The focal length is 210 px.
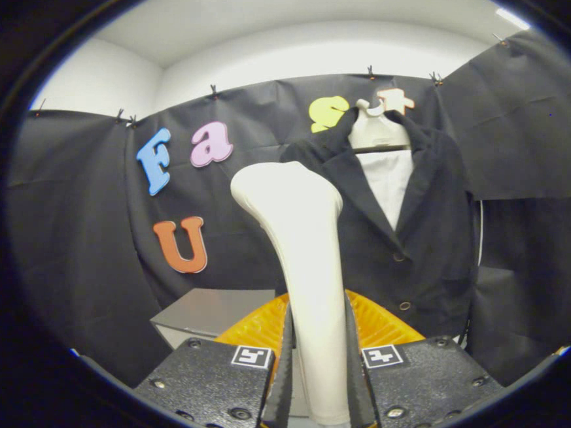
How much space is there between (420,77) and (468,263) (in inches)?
46.68

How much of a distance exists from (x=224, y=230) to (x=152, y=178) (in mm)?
458

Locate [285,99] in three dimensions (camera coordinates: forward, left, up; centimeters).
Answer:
(80.3, 2.3, 57.6)

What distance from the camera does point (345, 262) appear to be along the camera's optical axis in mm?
354

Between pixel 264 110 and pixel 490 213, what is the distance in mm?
1201

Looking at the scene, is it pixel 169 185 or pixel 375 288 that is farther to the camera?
pixel 169 185

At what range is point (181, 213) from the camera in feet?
2.746

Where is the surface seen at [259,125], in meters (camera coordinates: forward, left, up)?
(0.811, 0.124, 0.424)

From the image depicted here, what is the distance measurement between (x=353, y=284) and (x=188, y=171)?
31.67 inches

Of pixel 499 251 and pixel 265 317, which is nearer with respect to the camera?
pixel 265 317

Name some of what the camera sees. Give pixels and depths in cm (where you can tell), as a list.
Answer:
- hanger [379, 133]
- dark jacket [414, 231]: 33.3 cm
- garment steamer [303, 258]: 11.9 cm

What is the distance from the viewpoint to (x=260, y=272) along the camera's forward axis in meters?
0.840

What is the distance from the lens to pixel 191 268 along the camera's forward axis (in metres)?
0.855

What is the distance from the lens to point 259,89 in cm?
78.7

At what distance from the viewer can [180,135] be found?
814mm

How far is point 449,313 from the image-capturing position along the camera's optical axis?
0.292 metres

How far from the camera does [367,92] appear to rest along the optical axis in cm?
81.4

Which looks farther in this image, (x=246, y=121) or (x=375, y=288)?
(x=246, y=121)
